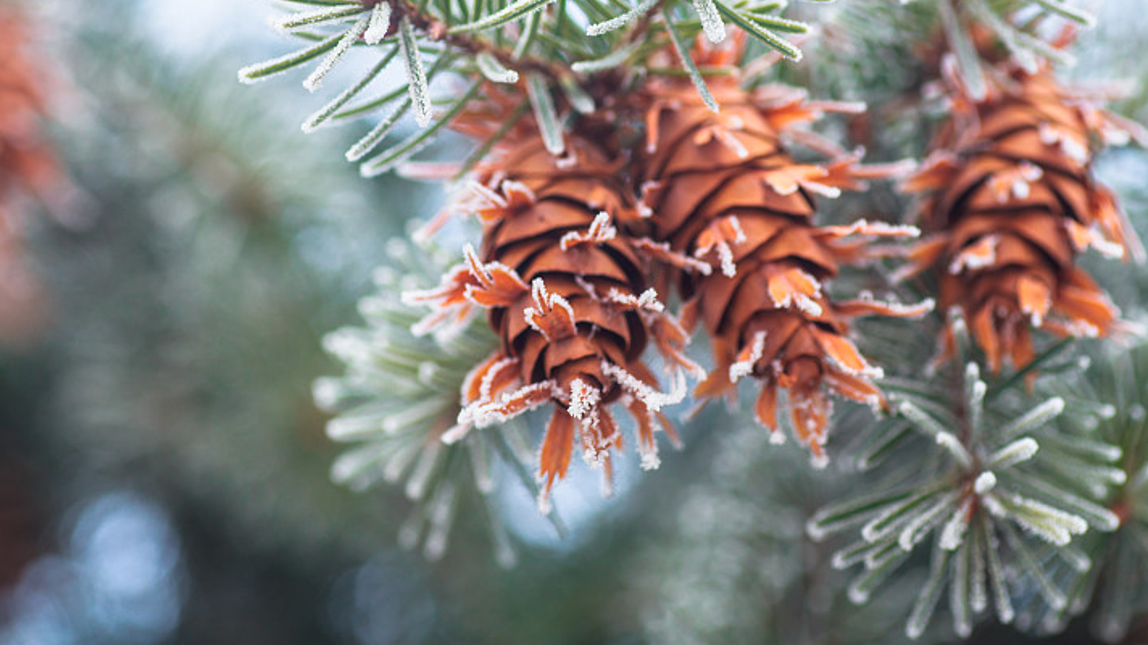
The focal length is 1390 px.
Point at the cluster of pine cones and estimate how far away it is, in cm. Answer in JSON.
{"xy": [758, 252], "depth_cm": 20.0}
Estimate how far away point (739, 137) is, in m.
0.21
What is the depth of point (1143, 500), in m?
0.23
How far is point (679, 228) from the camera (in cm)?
20.6
